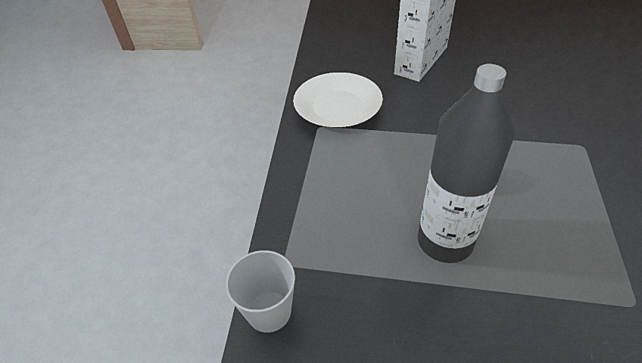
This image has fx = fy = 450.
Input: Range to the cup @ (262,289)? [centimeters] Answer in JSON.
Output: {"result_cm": 65.2}
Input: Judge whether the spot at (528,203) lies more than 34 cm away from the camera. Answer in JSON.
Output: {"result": true}
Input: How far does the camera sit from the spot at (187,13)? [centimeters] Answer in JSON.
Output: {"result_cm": 246.5}
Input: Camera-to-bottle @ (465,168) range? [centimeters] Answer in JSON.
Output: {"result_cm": 53.3}
